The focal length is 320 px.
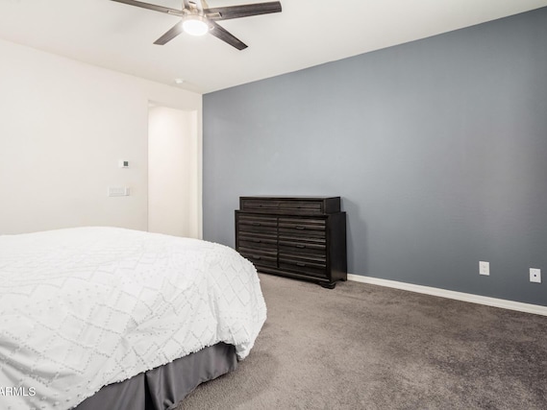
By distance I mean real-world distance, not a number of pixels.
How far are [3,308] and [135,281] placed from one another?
440 mm

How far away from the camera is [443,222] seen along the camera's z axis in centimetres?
311

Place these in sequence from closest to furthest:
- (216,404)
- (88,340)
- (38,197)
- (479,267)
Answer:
(88,340) < (216,404) < (479,267) < (38,197)

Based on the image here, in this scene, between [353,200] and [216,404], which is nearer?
[216,404]

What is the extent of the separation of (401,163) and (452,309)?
1.46 m

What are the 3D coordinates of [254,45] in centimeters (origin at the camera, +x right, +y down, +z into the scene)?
(-20, -164, 333)

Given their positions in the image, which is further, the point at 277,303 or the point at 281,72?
the point at 281,72

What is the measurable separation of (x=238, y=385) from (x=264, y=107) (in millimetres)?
3521

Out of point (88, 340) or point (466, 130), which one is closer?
point (88, 340)

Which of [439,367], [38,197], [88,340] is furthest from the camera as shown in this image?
[38,197]

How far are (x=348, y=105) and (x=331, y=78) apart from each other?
0.41m

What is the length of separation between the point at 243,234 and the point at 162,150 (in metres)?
2.51

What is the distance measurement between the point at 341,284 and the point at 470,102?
2.17m

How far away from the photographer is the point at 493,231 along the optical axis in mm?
2870

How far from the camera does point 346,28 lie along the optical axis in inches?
117

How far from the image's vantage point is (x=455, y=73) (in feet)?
9.95

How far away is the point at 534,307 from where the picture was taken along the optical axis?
8.87 ft

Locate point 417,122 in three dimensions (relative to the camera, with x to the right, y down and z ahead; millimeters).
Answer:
(1439, -826, 3234)

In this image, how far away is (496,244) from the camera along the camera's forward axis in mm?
2857

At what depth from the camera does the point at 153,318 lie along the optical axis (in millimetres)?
1378

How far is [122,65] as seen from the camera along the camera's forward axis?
3879mm

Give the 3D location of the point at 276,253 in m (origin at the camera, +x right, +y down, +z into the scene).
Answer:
(0.03, 0.56, 3.81)

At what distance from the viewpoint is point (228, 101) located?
4.81m
